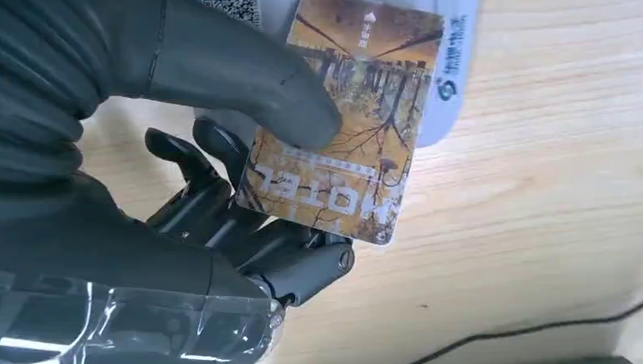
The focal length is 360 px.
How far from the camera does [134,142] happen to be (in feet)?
0.610

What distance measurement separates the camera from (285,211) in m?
0.125

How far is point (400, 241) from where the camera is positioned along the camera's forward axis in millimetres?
237

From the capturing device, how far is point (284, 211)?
0.125m

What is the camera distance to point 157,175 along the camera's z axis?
0.199 meters
